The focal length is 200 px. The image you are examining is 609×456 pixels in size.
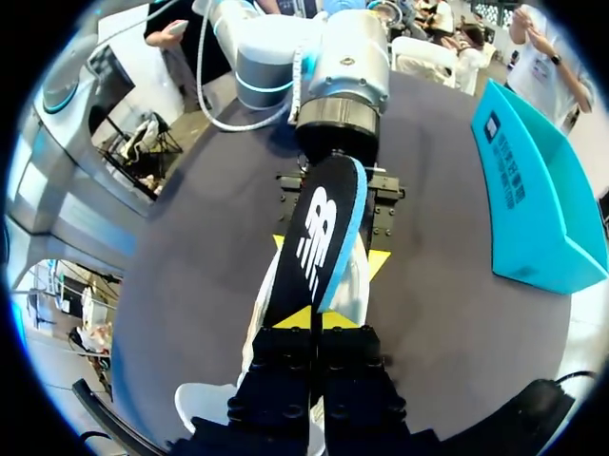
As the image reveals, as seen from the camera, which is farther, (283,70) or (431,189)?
(431,189)

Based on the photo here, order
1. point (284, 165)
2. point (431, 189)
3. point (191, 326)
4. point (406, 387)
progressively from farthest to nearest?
point (284, 165)
point (431, 189)
point (191, 326)
point (406, 387)

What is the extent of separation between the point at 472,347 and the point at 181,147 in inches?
99.94

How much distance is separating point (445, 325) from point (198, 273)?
1.136 feet

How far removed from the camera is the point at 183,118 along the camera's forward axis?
6.737ft

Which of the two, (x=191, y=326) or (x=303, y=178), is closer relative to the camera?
(x=303, y=178)

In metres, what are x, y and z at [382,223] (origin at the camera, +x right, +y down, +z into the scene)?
(0.061, -0.009, 0.185)

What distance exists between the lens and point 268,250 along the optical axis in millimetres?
258

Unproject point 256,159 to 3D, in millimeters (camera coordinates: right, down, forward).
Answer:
(-110, -134, 330)

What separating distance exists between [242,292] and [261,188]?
15.9 centimetres

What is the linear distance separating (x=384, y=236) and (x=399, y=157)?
0.185m

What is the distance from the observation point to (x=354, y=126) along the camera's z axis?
0.119 m

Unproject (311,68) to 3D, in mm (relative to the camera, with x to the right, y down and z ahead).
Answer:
(-10, -241, 219)

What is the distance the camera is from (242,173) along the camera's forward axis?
321 millimetres

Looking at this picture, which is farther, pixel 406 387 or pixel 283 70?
pixel 283 70

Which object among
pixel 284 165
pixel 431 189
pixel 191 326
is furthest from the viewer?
pixel 284 165

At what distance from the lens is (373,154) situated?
0.150 metres

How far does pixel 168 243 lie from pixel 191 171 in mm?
162

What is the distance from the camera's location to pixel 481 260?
0.213 m

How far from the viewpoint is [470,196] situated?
25.3 cm

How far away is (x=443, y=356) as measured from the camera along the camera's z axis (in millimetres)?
175

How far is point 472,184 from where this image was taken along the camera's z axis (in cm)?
26.1

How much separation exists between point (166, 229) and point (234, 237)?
0.553 feet
